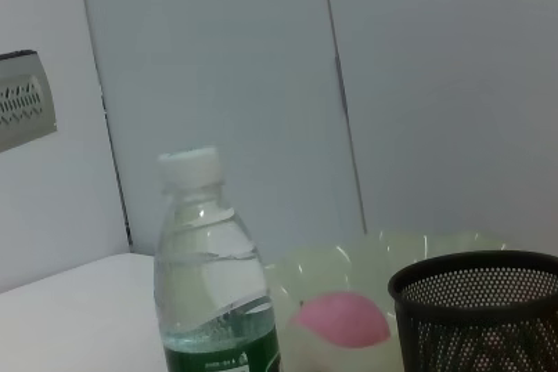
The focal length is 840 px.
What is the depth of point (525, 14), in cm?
54.8
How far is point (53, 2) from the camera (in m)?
0.971
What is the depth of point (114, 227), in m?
1.014
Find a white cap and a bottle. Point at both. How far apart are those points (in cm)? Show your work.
White cap: pixel (186, 170), depth: about 41.4 cm
Bottle: pixel (211, 285), depth: about 41.2 cm
Difference across the image: about 5.8 cm
Depth difference = 41.4 - 41.2 = 0.2 cm
Distance = sqrt(difference across the image^2 + depth difference^2) = sqrt(5.8^2 + 0.2^2) = 5.8 cm
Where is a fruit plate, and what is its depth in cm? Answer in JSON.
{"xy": [321, 368], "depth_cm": 48.7}
